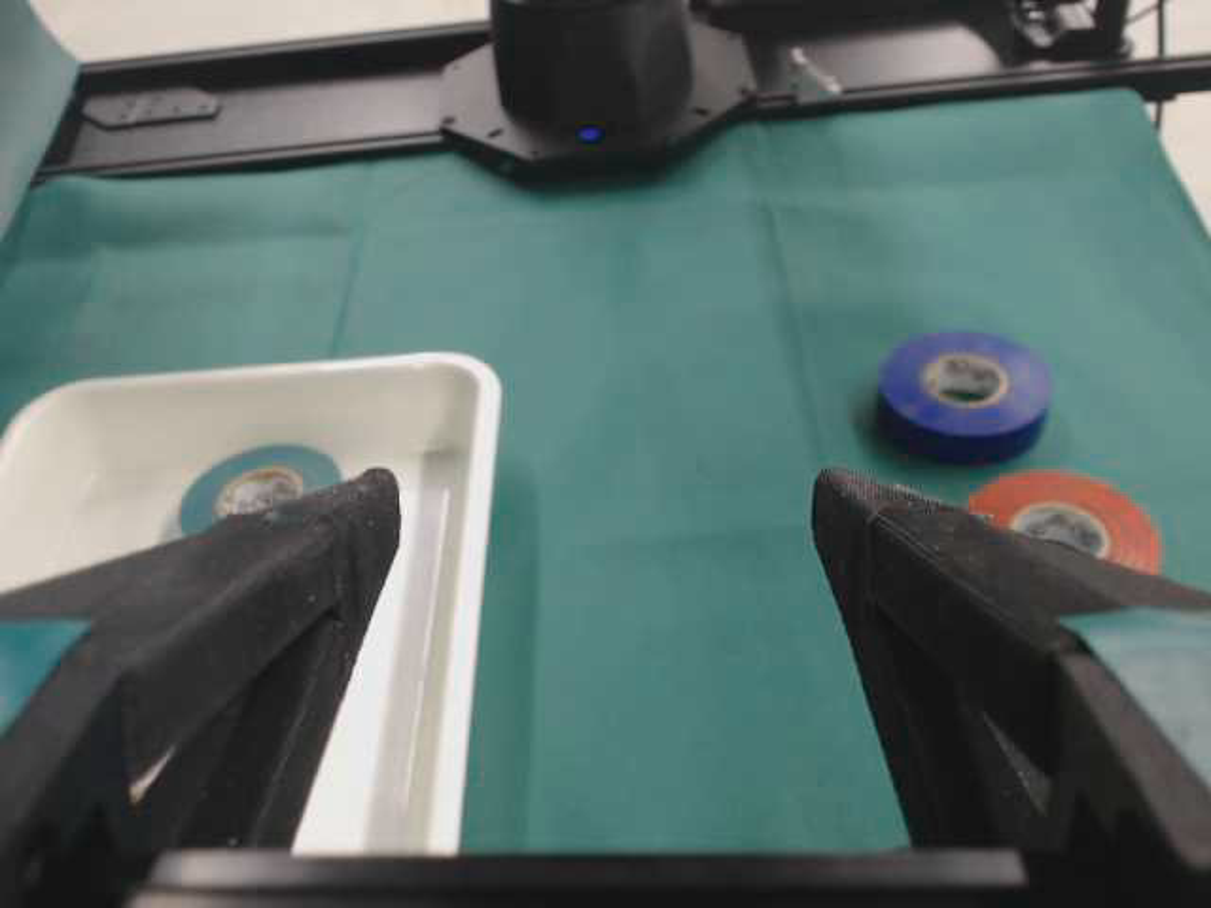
The blue roll seen at (x=965, y=396) lies at roughly 55cm from the camera.
Measured across, the blue roll seen at (x=965, y=396) comes to 7cm.
